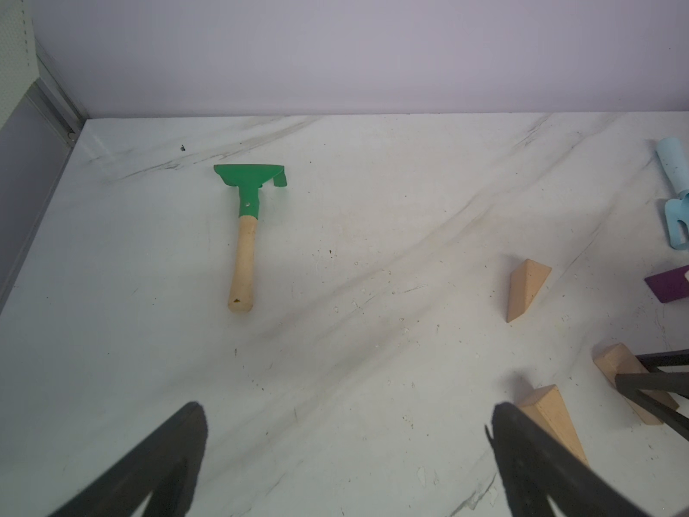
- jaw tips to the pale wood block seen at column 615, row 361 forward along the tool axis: 13.3 cm
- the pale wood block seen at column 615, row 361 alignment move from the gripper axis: right 24.2 cm, down 11.4 cm
